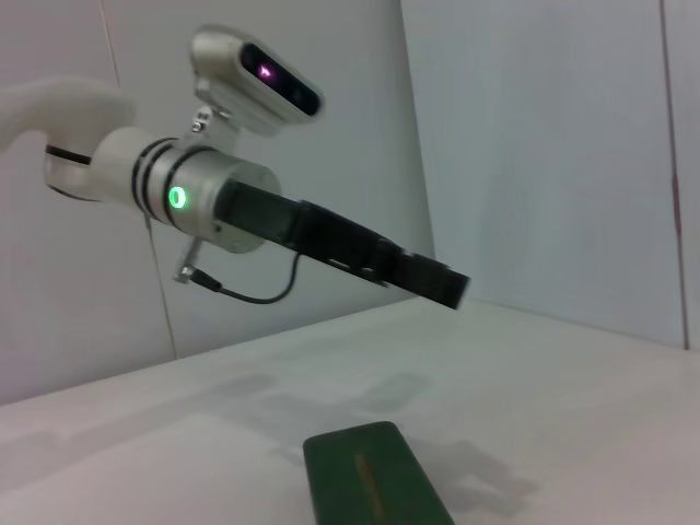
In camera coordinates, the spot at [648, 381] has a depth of 57.6 cm.
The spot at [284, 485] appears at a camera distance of 47.2 cm.
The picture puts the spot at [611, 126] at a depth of 63.8 cm.
